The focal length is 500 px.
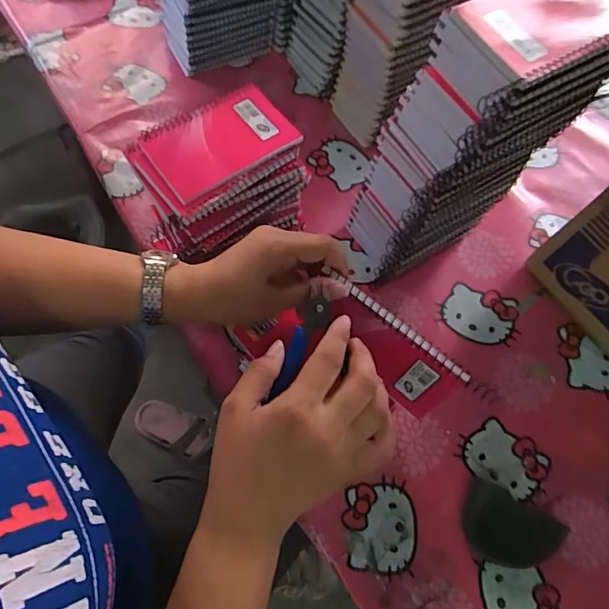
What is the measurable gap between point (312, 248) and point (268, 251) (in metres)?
0.03

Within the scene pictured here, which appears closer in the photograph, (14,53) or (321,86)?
(321,86)

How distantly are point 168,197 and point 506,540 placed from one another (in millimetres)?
440

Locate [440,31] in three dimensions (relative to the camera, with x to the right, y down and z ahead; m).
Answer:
(0.101, -0.209, 0.414)

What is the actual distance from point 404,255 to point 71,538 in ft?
1.45

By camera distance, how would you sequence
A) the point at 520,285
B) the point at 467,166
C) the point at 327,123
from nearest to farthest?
the point at 467,166 → the point at 520,285 → the point at 327,123

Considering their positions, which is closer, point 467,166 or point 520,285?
point 467,166

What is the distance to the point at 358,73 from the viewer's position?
0.66 meters

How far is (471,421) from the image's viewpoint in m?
0.56

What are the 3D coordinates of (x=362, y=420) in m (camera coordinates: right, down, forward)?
(0.035, 0.074, 0.325)

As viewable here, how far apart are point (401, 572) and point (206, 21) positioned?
688mm

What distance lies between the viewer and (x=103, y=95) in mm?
675

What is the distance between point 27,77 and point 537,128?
38.38 inches

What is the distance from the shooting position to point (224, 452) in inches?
12.42

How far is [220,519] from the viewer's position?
0.990ft

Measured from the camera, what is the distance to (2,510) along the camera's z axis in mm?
214

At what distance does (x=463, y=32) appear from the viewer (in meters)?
0.40

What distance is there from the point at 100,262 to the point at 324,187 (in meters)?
0.36

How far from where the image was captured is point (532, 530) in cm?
48.6

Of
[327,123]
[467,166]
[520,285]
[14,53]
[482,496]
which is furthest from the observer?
[14,53]

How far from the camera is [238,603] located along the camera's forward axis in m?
0.28

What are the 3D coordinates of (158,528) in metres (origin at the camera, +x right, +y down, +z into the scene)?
(-0.138, 0.210, 0.446)

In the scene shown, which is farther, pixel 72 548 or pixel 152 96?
pixel 152 96
